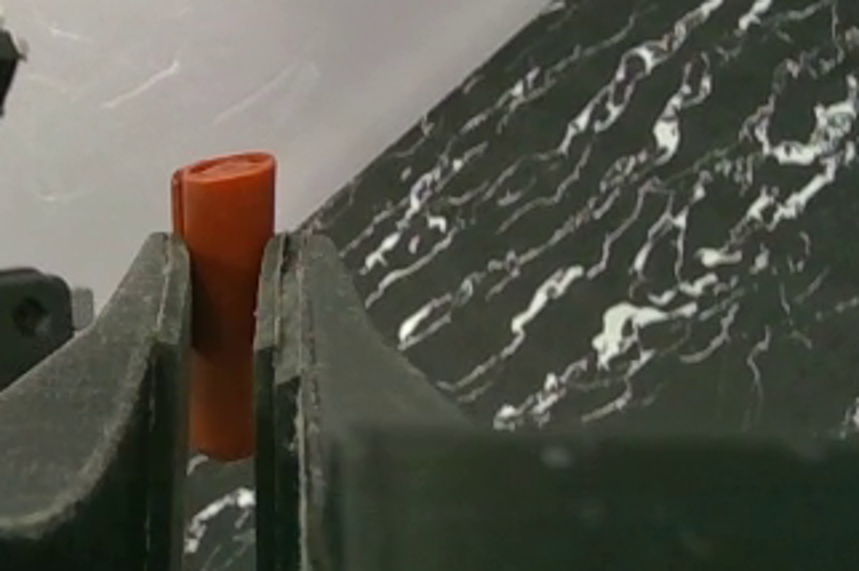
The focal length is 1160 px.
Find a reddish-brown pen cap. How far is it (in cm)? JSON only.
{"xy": [228, 190], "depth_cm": 14.0}
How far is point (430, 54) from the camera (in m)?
0.84
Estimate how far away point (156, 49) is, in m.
0.76
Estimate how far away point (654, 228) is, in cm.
64.5
